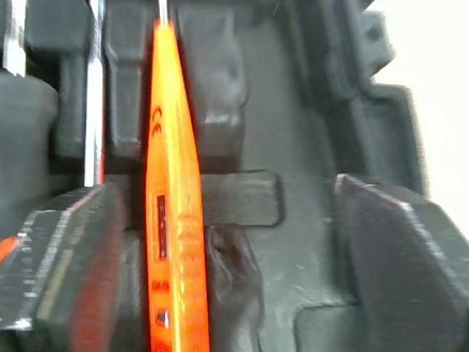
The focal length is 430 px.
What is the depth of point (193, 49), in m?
0.13
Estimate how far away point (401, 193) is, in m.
0.08
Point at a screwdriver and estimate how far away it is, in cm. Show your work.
Position in the image: (176, 249)
Edges: (146, 192), (201, 189)
Size in the image = √((201 - 146)² + (192 - 189)²) = 55 px
True size ≈ 1.5 cm
Distance = focal length · true size / size in the image = 430 · 1.5 / 55 = 11.7 cm
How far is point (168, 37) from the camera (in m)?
0.13
